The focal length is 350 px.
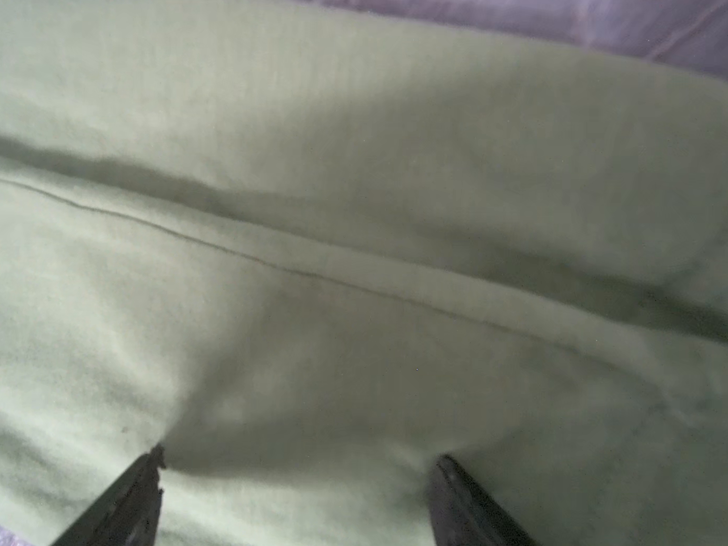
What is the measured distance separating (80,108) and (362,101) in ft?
0.241

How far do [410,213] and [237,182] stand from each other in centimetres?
4.5

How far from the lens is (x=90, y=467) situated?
0.332 ft

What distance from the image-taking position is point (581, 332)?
3.65 inches

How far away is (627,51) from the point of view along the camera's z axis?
0.082m

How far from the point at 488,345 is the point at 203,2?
0.343 feet

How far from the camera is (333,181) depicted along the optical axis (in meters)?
0.090

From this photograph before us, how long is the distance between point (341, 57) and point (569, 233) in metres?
0.065

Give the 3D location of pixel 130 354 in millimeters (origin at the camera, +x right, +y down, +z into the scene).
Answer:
(-67, 22, 91)

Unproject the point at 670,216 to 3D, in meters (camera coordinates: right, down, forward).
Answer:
(0.064, -0.011, 0.089)

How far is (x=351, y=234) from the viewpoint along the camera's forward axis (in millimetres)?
93

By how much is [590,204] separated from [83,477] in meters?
0.161

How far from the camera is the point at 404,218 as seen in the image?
0.303 feet

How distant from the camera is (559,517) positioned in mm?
96

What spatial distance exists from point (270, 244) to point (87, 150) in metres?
0.054

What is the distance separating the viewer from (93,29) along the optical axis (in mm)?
79

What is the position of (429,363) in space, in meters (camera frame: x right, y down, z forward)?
(0.016, 0.022, 0.095)

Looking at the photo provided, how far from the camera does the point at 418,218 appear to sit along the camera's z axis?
92mm
